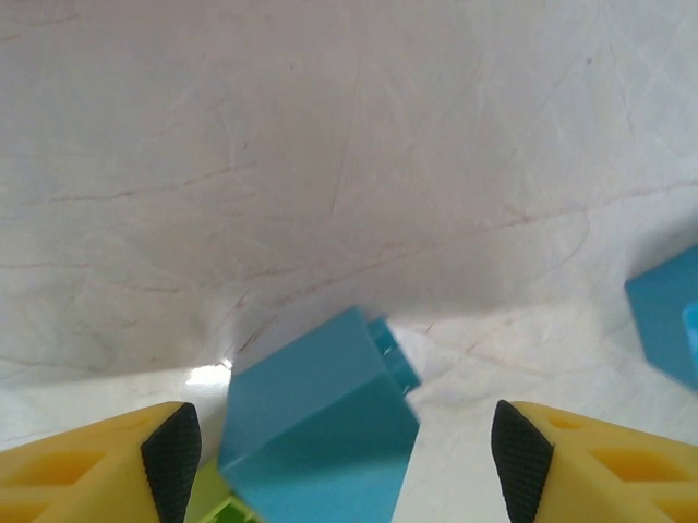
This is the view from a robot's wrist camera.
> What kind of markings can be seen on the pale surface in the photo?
The pale surface is marked with thin, irregular brownish lines that resemble veins or cracks.
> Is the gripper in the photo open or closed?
The gripper is open, as there is a clear gap between its two fingers.
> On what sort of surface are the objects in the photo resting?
The objects are resting on a smooth, pale surface with a marble-like appearance.
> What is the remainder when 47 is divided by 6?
The remainder when 47 is divided by 6 is 5.
